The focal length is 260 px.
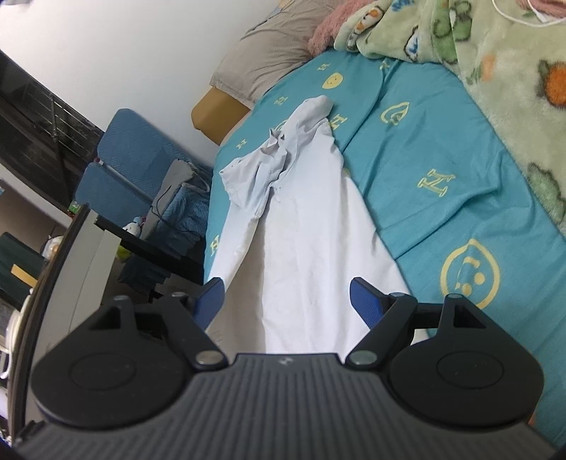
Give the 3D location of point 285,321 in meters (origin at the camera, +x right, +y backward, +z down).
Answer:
(-0.003, -0.329, 0.134)

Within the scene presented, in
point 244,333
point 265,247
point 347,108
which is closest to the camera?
point 244,333

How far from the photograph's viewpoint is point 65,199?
4.764 feet

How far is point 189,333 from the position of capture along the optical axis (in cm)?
6.6

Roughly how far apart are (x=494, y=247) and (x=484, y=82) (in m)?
0.225

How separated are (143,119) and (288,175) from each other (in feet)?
3.708

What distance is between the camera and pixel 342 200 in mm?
361

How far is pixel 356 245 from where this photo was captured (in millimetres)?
315

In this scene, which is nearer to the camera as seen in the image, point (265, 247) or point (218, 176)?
point (265, 247)

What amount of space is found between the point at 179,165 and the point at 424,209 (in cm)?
123.3

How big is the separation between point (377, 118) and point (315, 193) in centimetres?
20.6

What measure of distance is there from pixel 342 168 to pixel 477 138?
0.708 ft

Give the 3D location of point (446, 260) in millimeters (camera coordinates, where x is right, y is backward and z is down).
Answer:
(166, -237, 43)

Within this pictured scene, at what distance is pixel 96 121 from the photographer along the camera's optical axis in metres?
1.125

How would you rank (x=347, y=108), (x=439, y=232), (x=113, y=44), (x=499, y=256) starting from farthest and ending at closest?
(x=113, y=44) → (x=347, y=108) → (x=439, y=232) → (x=499, y=256)

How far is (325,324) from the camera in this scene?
28.6cm

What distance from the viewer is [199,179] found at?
117.4 cm

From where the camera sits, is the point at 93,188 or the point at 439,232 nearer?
the point at 439,232

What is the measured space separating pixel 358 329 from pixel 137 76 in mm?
1415

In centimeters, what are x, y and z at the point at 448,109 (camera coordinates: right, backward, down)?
(26.2, -34.5, -17.9)

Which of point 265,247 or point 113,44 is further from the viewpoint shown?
point 113,44

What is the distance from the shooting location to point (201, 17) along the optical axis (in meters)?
0.901

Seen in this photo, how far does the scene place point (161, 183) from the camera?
4.525 feet
